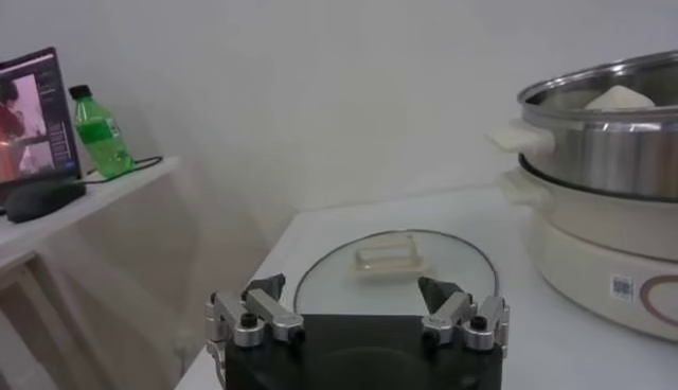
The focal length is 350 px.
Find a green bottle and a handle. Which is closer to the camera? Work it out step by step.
Green bottle: at (95, 122), depth ≈ 60.9 cm
Handle: at (519, 138), depth ≈ 34.8 cm
Comparison: 34.8 < 60.9
Closer to the camera: handle
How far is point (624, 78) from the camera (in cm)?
43.6
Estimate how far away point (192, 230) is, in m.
0.94
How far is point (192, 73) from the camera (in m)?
0.76
